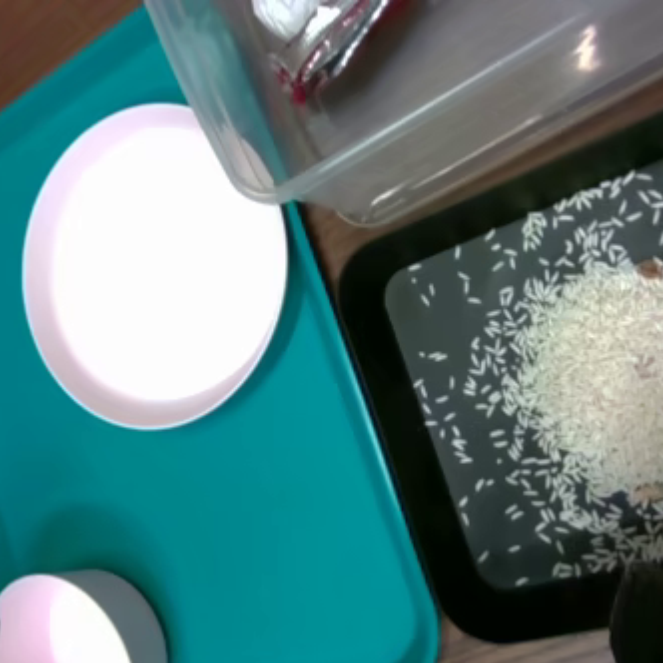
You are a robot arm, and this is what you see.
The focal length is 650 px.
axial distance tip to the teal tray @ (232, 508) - 234 millimeters
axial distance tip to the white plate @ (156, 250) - 310 millimeters
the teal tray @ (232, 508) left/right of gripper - left
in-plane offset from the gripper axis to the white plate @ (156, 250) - left by 88 millimeters, down by 33 millimeters
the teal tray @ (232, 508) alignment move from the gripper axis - left by 40 millimeters, down by 165 millimeters
